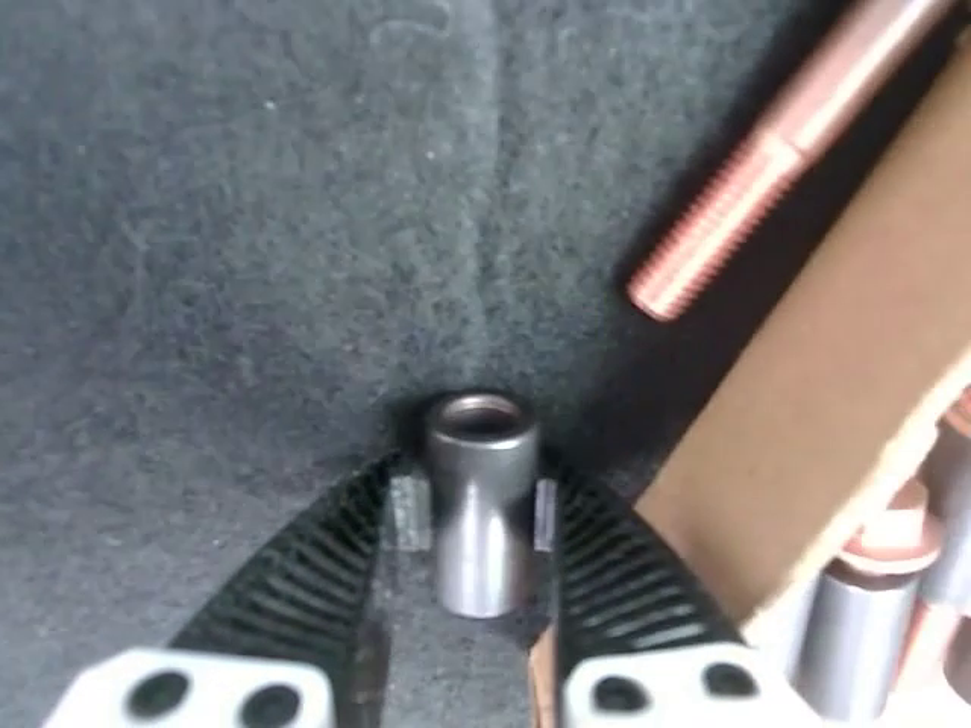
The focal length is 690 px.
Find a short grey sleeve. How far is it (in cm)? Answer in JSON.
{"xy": [481, 508], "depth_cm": 12.1}
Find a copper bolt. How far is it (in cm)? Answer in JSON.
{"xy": [759, 169], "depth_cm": 11.8}
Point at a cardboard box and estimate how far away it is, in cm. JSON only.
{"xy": [827, 395], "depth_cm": 11.5}
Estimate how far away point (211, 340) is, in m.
0.123
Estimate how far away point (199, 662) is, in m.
0.077
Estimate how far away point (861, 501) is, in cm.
10.6
